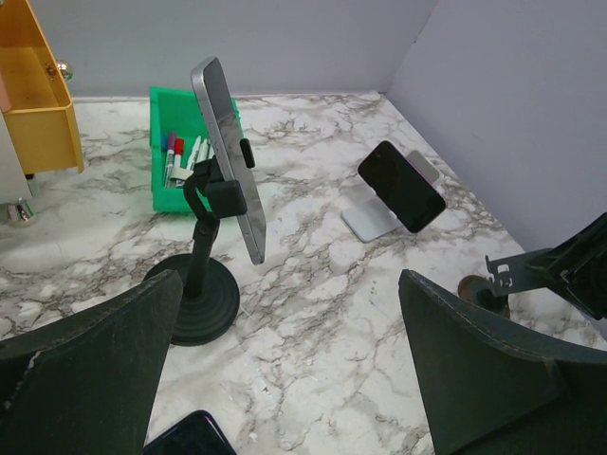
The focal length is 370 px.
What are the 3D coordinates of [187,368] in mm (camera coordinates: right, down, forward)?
(-125, 142, 386)

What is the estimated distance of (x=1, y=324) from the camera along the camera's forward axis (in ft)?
1.16

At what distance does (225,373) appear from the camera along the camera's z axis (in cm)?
39.7

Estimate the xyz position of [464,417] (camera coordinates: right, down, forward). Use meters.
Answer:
(0.038, 0.045, 0.090)

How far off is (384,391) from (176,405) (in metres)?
0.24

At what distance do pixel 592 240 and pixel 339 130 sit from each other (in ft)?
1.55

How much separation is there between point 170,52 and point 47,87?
0.741 feet

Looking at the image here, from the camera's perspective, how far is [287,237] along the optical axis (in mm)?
540

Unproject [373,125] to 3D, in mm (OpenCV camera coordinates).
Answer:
(146, -233, 814)

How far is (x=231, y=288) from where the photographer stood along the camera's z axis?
17.50 inches

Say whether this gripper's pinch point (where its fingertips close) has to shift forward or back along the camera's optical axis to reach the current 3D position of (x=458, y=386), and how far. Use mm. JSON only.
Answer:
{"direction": "back", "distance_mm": 56}

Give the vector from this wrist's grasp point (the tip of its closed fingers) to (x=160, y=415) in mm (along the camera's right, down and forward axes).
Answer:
(-133, 157, 203)

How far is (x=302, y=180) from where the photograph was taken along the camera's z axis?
2.046 feet

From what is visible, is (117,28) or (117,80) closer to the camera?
(117,28)

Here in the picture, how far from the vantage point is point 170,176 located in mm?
503

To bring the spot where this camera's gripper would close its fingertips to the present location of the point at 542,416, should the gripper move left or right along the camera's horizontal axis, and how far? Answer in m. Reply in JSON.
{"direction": "right", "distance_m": 0.046}

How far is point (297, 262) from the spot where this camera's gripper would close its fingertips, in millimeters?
369

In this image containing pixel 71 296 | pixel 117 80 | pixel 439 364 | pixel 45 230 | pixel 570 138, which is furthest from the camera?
pixel 570 138

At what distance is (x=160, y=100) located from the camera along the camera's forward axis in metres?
0.52

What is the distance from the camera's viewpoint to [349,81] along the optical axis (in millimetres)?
849

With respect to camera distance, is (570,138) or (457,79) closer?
(570,138)

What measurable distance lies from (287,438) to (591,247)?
40.3cm

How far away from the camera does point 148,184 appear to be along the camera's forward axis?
1.676 feet

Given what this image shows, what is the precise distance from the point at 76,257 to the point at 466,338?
44.2cm

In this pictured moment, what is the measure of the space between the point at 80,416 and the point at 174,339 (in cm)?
33.1

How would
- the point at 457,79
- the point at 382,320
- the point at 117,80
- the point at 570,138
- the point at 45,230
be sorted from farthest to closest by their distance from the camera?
1. the point at 457,79
2. the point at 570,138
3. the point at 117,80
4. the point at 382,320
5. the point at 45,230

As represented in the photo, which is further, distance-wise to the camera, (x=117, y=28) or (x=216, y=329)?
(x=117, y=28)
